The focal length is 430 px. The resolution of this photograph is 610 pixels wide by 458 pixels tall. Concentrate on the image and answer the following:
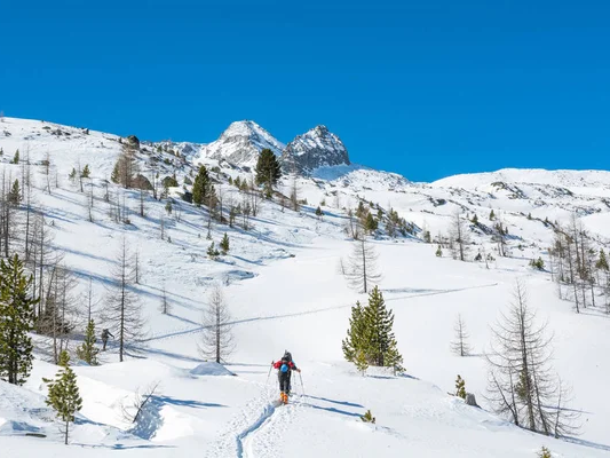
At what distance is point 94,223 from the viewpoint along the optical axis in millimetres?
63771

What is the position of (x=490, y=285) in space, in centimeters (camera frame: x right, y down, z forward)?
(2490, 761, 5701)

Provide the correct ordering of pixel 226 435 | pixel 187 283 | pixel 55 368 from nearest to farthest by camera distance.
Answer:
pixel 226 435, pixel 55 368, pixel 187 283

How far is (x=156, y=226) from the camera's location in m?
69.4

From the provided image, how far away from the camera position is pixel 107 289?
4690cm

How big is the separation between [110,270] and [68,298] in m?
9.48

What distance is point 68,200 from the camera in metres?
70.0

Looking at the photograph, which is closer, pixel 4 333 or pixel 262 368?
pixel 4 333

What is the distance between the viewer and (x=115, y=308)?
37982mm

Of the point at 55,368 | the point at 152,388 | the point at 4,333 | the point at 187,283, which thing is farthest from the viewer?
the point at 187,283

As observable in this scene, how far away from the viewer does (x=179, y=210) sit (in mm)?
78929

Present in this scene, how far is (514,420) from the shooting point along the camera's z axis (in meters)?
28.4

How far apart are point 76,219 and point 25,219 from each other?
6762 mm

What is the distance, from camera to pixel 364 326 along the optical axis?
93.6ft

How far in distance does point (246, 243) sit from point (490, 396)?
46561 mm

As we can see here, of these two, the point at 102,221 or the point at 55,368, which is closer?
the point at 55,368

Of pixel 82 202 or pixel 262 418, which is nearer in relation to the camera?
pixel 262 418

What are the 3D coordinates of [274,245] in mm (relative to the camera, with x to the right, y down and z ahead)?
(-5304, 2875, 74304)

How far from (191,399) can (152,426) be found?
211 cm

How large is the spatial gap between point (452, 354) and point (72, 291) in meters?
38.5

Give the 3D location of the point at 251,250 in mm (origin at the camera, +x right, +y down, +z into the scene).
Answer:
(-8634, 3421, 69459)

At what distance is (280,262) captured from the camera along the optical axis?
6801 cm

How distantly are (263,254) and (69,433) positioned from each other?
57602 millimetres
